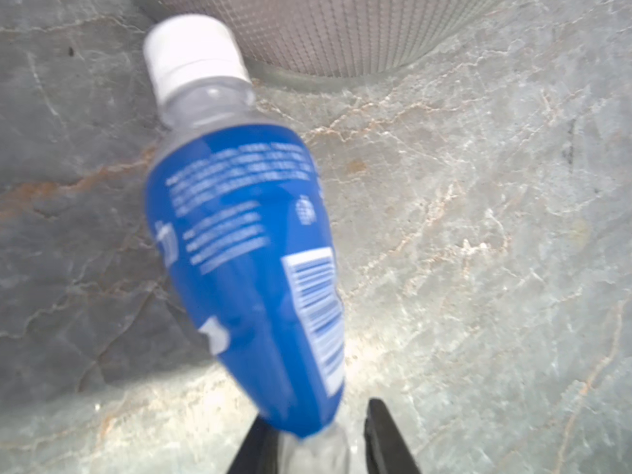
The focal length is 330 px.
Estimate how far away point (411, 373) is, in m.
0.183
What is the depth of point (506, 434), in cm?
21.1
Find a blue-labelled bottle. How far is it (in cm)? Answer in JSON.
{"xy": [234, 202], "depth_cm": 7.6}
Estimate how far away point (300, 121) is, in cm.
15.7
